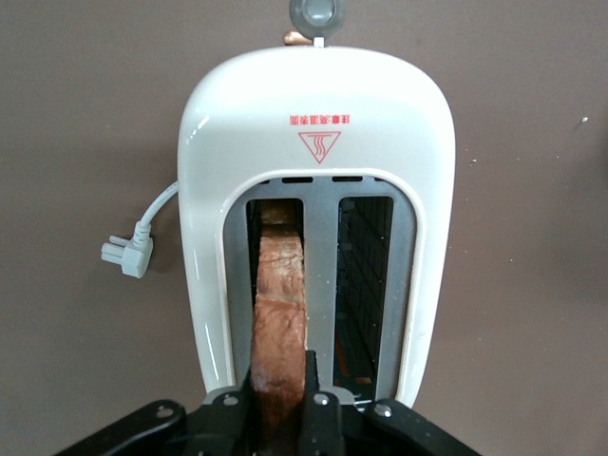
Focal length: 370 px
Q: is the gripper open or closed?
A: closed around something
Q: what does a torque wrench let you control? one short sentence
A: it lets you control how tightly a bolt or nut is turned.
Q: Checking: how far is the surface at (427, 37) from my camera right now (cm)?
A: 28.9
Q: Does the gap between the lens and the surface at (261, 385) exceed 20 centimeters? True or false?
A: False.
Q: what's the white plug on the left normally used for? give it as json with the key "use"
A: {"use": "connecting an appliance to mains power"}
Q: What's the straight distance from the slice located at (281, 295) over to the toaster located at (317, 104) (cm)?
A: 7.5
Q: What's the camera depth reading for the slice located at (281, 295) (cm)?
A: 14.1
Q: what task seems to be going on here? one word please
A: toasting
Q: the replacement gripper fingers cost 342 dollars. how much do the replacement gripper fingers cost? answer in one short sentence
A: they cost 342 dollars.
